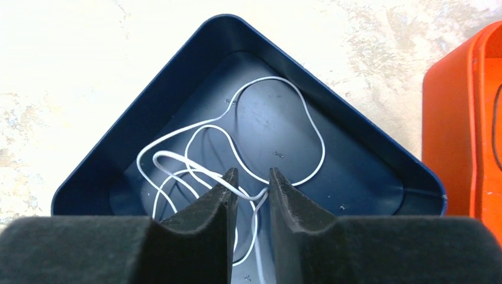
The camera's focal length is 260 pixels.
Input: How far do I need to slide sideways to line up with the navy tray located at (x=372, y=180)?
A. 3.5 inches to the left
B. 3.5 inches to the right
Output: B.
Input: How much do the fingers need to go left or right to get in line with the orange tray located at (x=462, y=80)?
A. 4.9 inches to the left
B. 4.9 inches to the right
Output: B.
Input: depth from camera for the navy tray located at (x=372, y=180)
A. 4.6 inches
B. 7.7 inches
Output: B.
Input: How far ahead of the fingertips is the orange tray located at (x=462, y=80), measured along the gripper's pointing direction?
A. 1.7 inches
B. 0.5 inches
C. 1.0 inches
Output: A.
